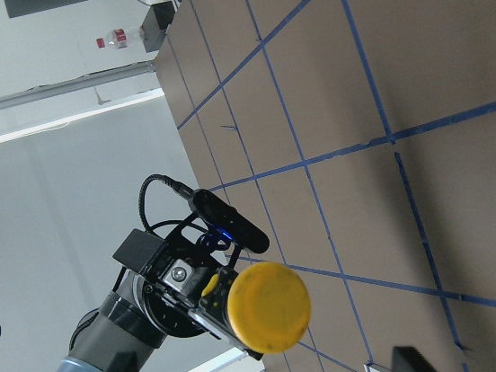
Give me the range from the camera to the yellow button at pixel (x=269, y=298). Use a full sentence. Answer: The z-distance from the camera to the yellow button at pixel (x=269, y=298) is 26.5 cm.
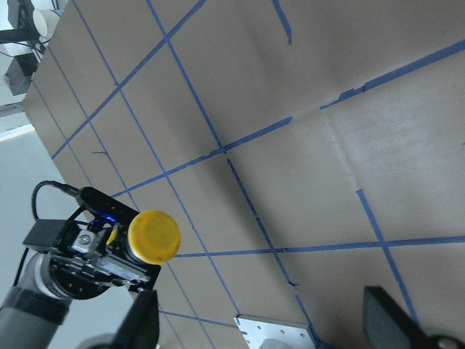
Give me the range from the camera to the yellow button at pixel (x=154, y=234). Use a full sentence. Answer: The z-distance from the camera to the yellow button at pixel (x=154, y=234) is 34.4 cm.
